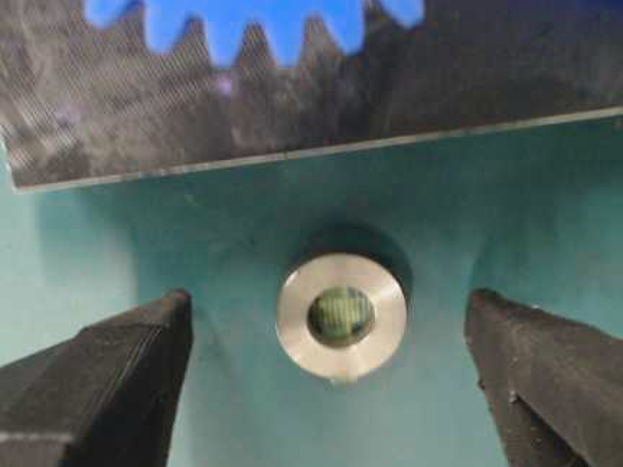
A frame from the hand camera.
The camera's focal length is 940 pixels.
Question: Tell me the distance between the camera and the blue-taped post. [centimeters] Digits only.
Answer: Not in frame.

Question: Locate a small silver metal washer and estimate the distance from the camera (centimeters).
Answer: (341, 317), 16.9 cm

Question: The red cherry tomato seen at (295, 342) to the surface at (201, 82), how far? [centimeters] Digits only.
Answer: Not found.

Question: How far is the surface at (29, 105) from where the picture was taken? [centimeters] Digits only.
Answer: 13.6

